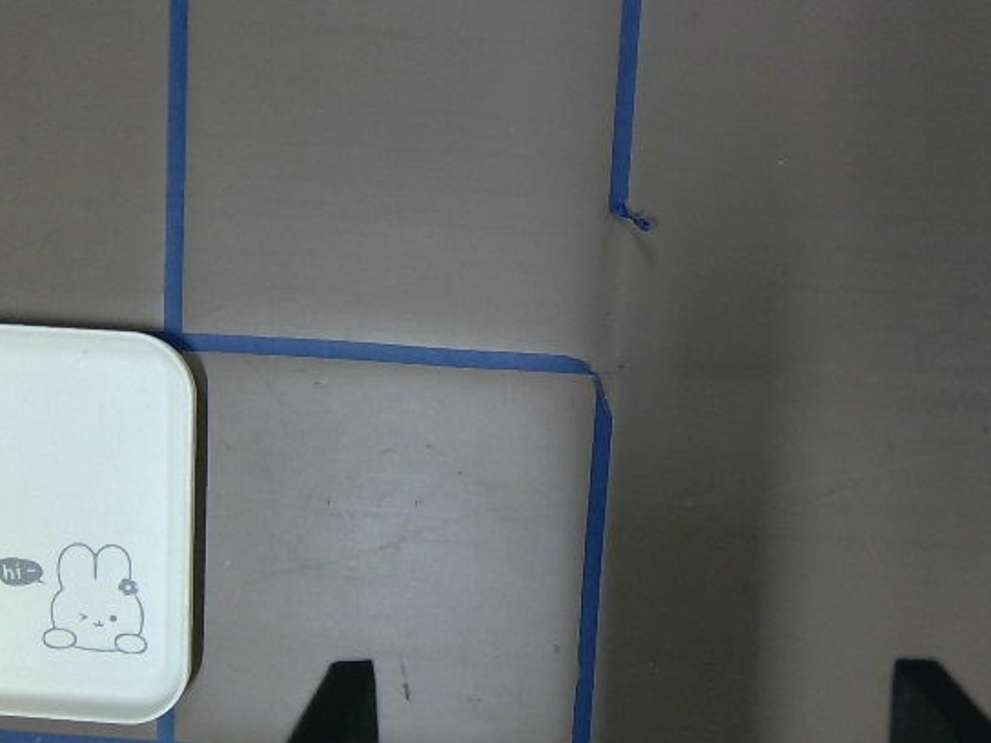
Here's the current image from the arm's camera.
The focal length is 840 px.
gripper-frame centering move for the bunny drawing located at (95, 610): left by 11.4 inches; down by 4.5 inches
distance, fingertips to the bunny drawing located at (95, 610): 17.3 inches
